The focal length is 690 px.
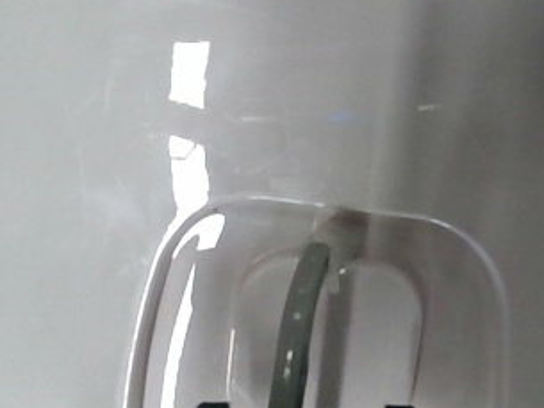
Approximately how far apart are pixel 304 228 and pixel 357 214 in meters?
0.015

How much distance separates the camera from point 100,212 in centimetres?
18.8

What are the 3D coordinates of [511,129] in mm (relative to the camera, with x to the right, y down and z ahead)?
(62, -19, 173)

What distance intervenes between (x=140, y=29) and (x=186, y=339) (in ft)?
0.271

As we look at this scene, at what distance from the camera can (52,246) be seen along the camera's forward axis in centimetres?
19.0

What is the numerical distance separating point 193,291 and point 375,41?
81 millimetres

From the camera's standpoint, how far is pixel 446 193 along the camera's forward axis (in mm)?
177

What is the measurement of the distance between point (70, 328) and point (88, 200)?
0.035 metres

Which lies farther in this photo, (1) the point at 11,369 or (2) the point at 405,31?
(1) the point at 11,369

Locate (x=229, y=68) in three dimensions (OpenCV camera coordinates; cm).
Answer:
(-1.1, -3.5, 17.8)

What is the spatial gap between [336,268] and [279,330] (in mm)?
23

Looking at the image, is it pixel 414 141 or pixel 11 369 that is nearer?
pixel 414 141

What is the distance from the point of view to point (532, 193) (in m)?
0.175

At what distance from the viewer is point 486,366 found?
0.599 ft

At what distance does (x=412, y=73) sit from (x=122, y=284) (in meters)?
0.095

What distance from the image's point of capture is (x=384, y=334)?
0.601 feet

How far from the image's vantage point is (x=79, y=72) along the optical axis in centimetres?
18.2

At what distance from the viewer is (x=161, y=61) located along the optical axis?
180mm

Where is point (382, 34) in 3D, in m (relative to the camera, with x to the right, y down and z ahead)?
(0.028, -0.043, 0.173)

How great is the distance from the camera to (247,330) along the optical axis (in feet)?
0.617
